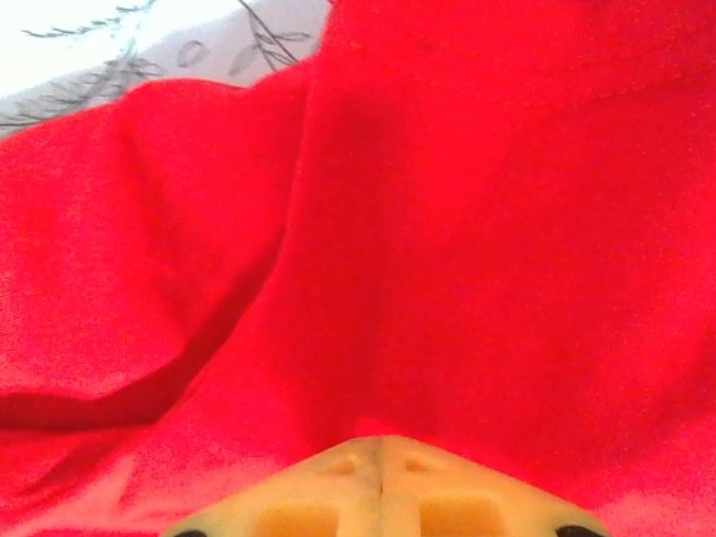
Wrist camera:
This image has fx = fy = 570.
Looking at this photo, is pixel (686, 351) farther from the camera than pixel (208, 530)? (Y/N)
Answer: Y.
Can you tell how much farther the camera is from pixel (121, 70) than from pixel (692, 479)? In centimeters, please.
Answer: 3.6
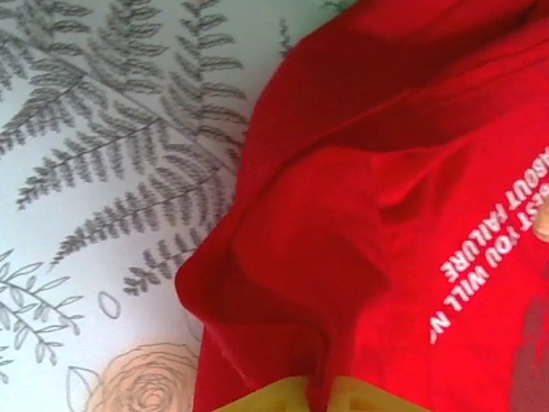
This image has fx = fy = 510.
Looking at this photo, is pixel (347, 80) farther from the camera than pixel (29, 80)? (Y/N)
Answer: Y.
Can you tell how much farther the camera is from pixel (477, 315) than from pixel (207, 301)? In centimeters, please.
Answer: 6.5
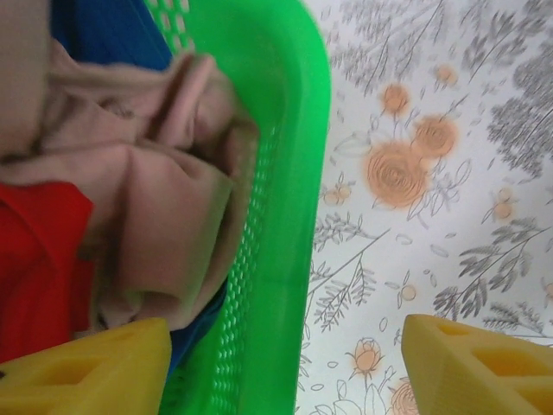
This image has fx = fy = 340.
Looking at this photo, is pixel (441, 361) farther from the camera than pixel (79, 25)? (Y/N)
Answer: N.
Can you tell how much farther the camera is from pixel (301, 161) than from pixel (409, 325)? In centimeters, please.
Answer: 3.4
